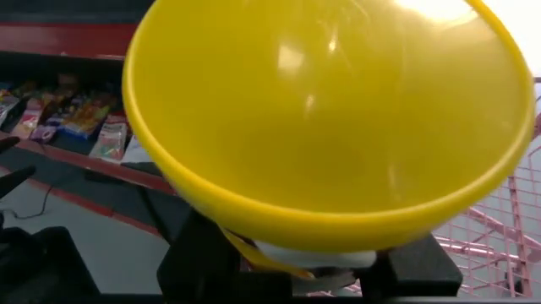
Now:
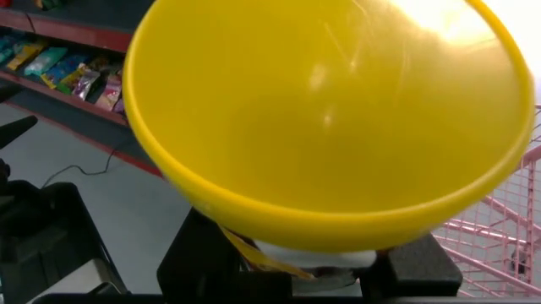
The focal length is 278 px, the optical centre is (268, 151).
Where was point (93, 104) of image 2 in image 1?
[8, 133]
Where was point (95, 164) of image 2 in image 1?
[31, 206]
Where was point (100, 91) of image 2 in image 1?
[18, 119]
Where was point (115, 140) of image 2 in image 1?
[53, 177]
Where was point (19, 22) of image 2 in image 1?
out of view
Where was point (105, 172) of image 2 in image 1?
[42, 214]
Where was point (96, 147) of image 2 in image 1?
[33, 186]
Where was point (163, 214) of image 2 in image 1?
[103, 260]
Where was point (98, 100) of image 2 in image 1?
[14, 129]
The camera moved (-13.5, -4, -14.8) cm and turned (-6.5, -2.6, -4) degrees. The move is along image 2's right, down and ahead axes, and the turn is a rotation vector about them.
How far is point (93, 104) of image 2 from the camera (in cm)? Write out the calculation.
Same point in image 1: (8, 133)
Lens distortion: small
Without the rotation = (8, 133) rotated by (6.5, 2.6, 4) degrees = (29, 85)
Shift in x = 29 − 93 = -64 px
Pixels from centre = 29 − 268 = -239 px
Depth = (focal length × move right − pixels from centre × move ahead) ÷ shift = (278 × (-13.5) − (-239) × (-14.8)) ÷ (-64) = (-3753 − 3537.2) ÷ (-64) = -7290.2 ÷ (-64) = 113.9 cm
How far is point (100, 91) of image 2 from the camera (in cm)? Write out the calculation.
Same point in image 1: (18, 119)
Lens distortion: small
Without the rotation = (18, 119) rotated by (6.5, 2.6, 4) degrees = (38, 72)
Shift in x = 38 − 100 = -62 px
Pixels from centre = 38 − 268 = -230 px
Depth = (focal length × move right − pixels from centre × move ahead) ÷ shift = (278 × (-13.5) − (-230) × (-14.8)) ÷ (-62) = (-3753 − 3404) ÷ (-62) = -7157 ÷ (-62) = 115.4 cm
